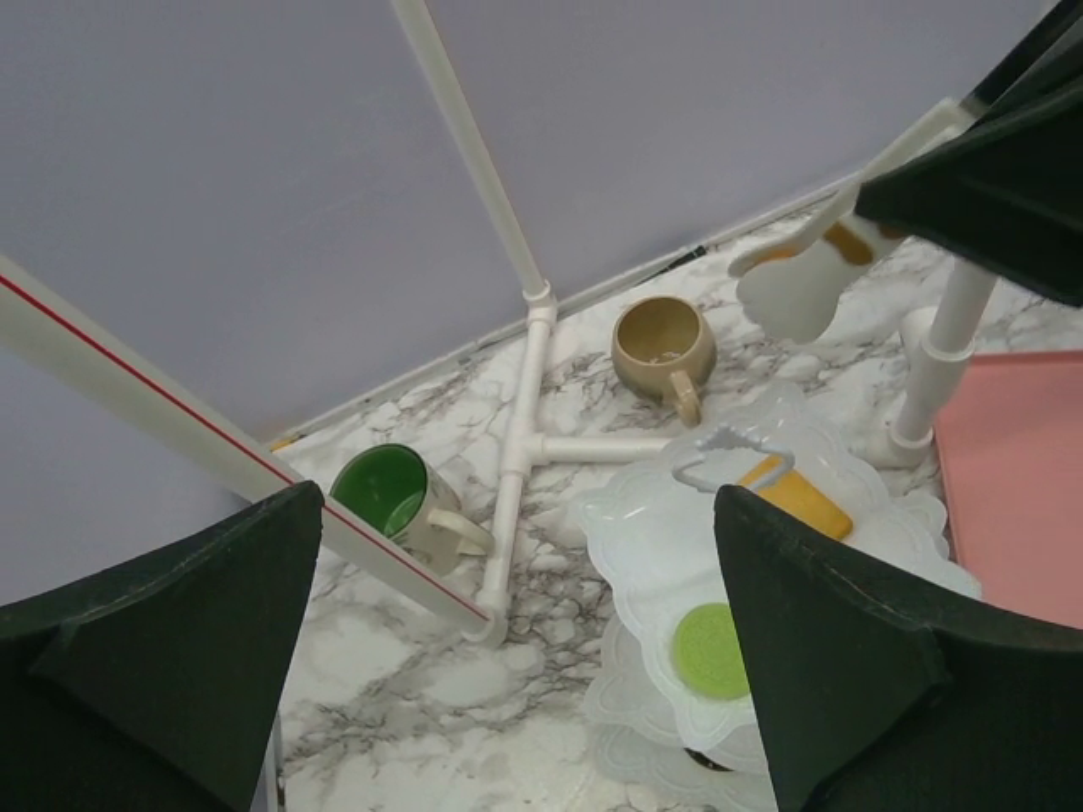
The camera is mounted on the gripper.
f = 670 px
Please determine how far apart the yellow pastry at (x=791, y=494) and the green mug at (x=390, y=486) are. In centimetres, please. Format: JSON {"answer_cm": 42.1}
Say which is nearer to the lens: the yellow pastry at (x=791, y=494) or the pink tray at (x=1009, y=430). Format: JSON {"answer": "yellow pastry"}
How far is the pink tray at (x=1009, y=430) located from the tan mug at (x=664, y=339)? In centimetres, please. Format: JSON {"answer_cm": 31.8}
narrower than 19 centimeters, the tan mug at (x=664, y=339)? Format: JSON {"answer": true}
